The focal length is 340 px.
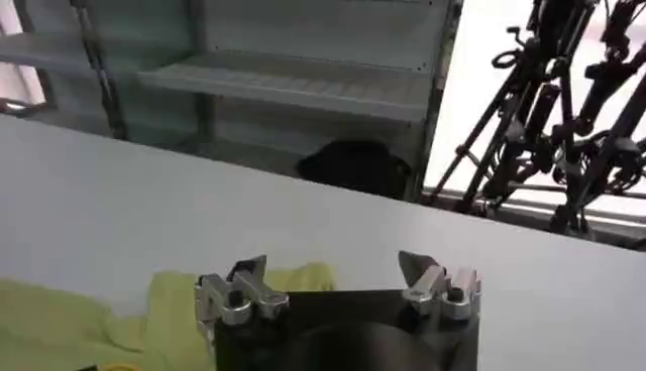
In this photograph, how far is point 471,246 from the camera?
323 millimetres

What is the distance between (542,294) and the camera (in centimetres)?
27.6

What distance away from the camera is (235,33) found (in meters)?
1.259

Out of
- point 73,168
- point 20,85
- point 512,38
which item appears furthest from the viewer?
point 20,85

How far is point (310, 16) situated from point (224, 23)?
1.138 ft

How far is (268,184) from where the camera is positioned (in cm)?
40.0

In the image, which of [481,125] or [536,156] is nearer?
[536,156]

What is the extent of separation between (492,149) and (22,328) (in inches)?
37.93

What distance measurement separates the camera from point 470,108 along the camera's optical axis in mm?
1180

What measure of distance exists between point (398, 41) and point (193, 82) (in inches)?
26.21

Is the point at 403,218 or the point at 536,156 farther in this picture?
the point at 536,156

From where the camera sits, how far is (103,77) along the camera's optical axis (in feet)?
3.196

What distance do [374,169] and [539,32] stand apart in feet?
1.734

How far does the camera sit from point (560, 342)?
0.240 meters

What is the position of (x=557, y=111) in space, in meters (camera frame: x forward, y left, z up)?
(0.936, -0.652, 0.228)

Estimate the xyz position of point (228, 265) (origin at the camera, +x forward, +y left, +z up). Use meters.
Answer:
(0.290, 0.086, -0.064)

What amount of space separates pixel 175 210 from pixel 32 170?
0.715 feet

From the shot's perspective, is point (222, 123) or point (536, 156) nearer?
point (536, 156)

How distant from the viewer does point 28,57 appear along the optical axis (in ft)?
3.824

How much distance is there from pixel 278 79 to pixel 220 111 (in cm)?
48.4

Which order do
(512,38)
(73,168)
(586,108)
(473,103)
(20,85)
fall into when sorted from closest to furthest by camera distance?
(73,168) < (586,108) < (512,38) < (473,103) < (20,85)

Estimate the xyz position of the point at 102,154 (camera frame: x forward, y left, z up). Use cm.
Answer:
(45.2, 30.6, 5.1)

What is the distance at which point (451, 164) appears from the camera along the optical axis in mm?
1283
